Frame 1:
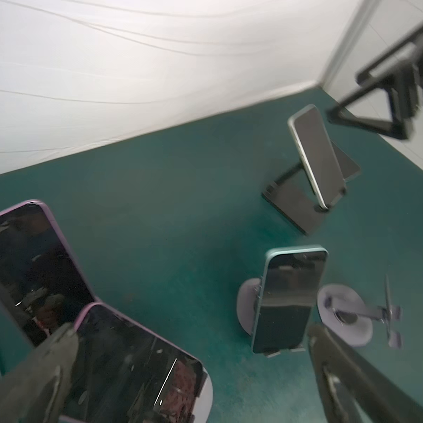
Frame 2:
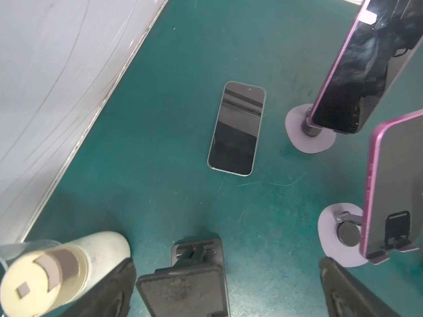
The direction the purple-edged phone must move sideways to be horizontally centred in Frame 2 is left.
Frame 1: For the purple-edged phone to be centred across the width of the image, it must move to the right.
